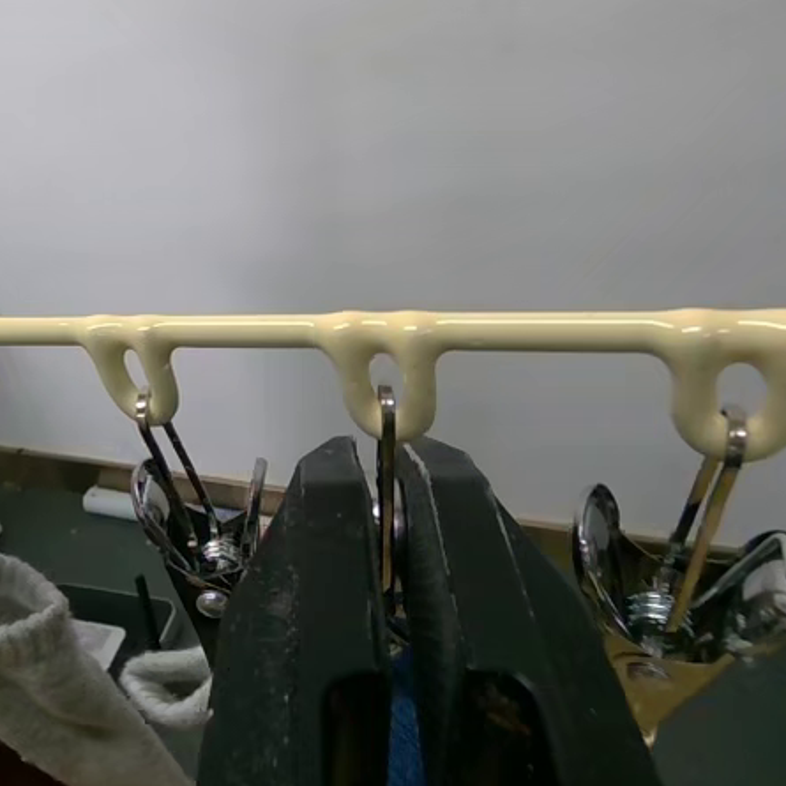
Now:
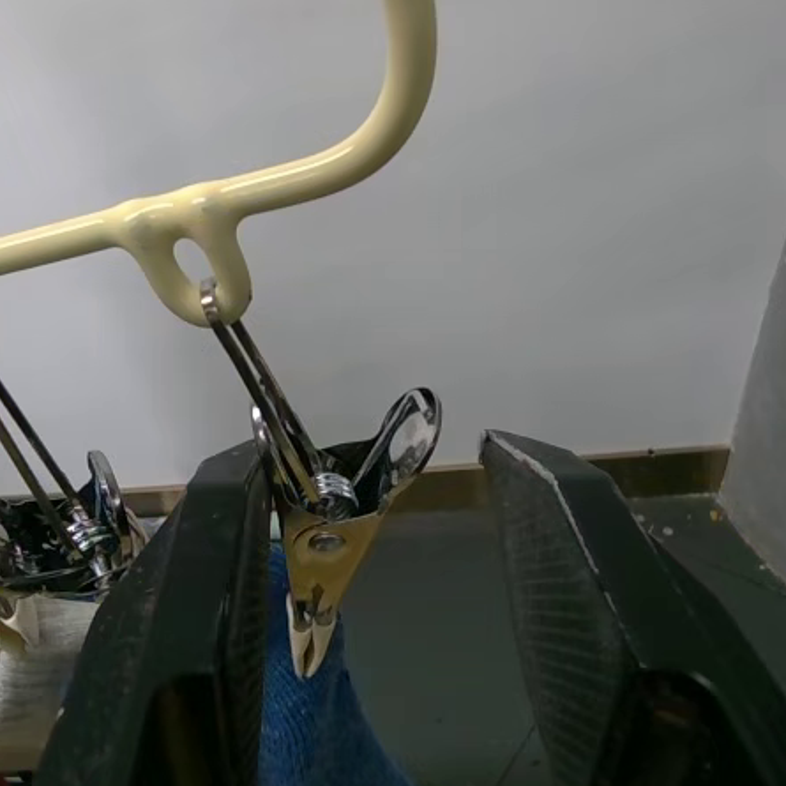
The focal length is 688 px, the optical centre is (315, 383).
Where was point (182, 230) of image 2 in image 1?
moved
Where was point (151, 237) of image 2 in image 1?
moved
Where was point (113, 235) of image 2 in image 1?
moved
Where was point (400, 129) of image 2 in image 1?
moved
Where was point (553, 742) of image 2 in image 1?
on the gripper
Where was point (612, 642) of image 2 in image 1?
on the gripper
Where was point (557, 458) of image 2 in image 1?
on the gripper
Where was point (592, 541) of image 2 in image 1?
on the gripper
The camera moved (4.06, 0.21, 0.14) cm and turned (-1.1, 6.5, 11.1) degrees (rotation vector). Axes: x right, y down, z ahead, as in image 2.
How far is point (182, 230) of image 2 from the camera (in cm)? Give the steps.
In image 1: it moved, so can't triangulate
Depth by eye ~ 9.4 cm
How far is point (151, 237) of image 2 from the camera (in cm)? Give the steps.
In image 1: it moved, so can't triangulate
Depth by eye ~ 9.4 cm
